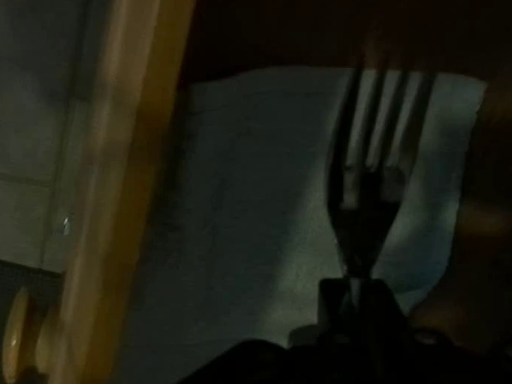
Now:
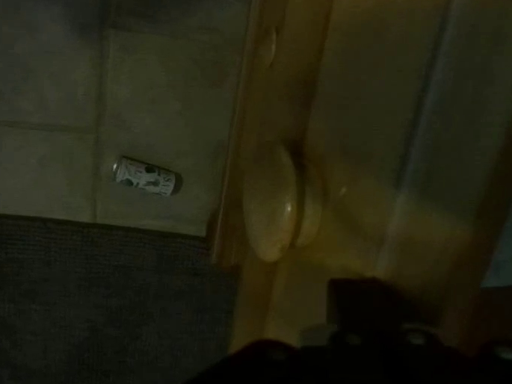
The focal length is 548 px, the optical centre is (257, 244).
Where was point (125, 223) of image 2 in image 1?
hidden
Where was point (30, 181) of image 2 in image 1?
out of view
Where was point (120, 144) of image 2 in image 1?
[74, 200]
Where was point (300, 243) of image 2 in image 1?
[37, 365]
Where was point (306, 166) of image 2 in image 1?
[50, 307]
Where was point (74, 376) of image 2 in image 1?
out of view
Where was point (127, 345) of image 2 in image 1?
out of view
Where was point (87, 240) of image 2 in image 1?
[31, 283]
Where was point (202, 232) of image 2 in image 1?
hidden
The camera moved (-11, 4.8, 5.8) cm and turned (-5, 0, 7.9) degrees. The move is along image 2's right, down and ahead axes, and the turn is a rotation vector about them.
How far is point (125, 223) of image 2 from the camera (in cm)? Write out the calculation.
Match in image 1: hidden, so can't triangulate
Depth by eye ≈ 94.9 cm
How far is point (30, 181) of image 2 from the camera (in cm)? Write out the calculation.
Match in image 1: out of view, so can't triangulate
Depth by eye ≈ 86.3 cm
